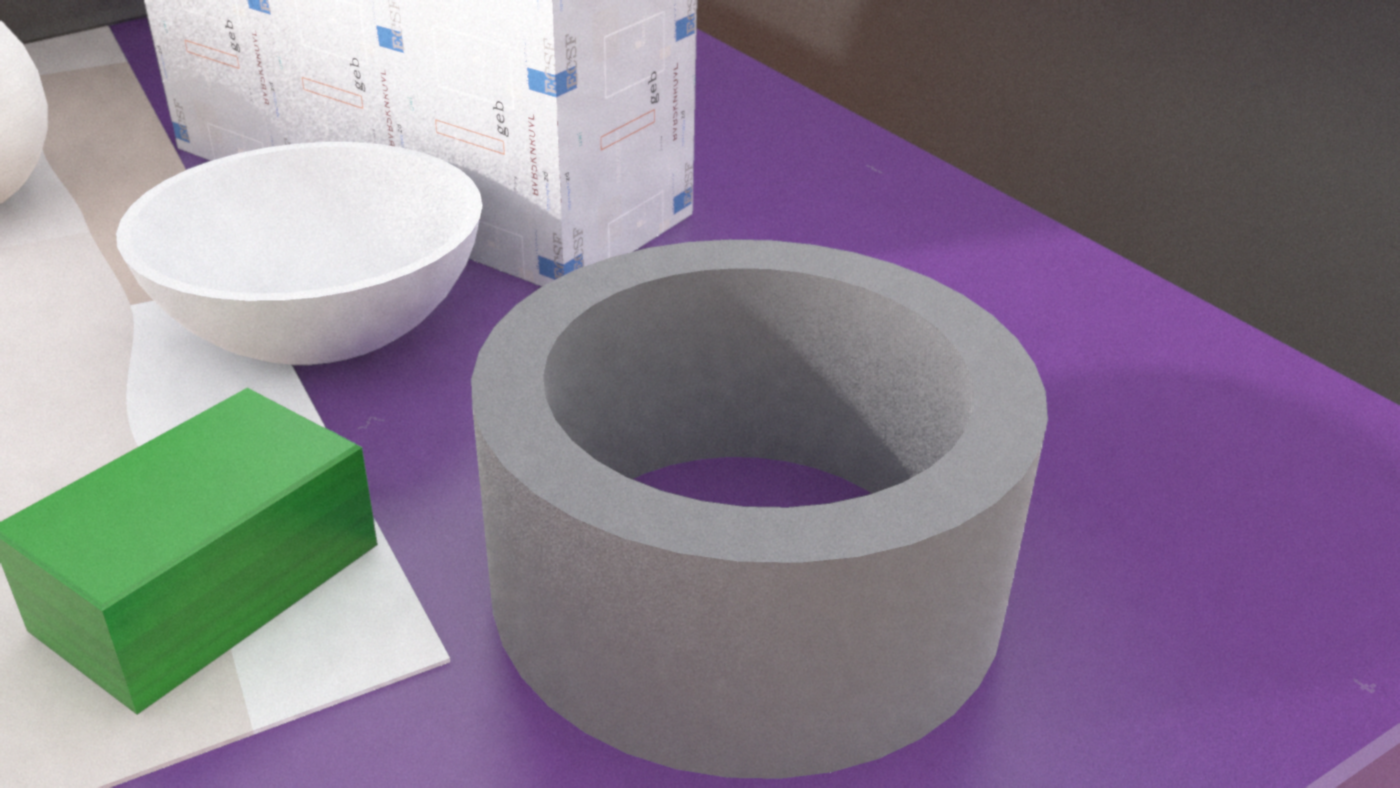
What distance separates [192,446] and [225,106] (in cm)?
18.6

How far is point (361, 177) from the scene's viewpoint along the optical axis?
1.120 ft

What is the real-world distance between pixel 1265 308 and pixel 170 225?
43.1 centimetres

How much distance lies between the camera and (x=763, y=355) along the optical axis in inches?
10.54

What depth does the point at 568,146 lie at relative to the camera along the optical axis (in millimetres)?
319

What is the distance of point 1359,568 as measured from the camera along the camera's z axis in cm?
25.7

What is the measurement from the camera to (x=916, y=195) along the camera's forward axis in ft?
1.30

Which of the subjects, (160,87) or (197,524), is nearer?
(197,524)

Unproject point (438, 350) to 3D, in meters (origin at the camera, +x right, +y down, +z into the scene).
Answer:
(-0.066, -0.011, 0.317)

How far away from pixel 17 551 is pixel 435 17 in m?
0.17

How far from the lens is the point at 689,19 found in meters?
0.34

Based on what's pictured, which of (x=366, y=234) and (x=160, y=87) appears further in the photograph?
(x=160, y=87)

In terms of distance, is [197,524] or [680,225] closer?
[197,524]

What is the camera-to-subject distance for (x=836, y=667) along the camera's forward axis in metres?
0.20

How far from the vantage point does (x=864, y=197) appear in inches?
15.55

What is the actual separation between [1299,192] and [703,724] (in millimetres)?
407

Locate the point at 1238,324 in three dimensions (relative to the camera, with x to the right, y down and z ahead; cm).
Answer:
(14.3, -1.8, 33.6)
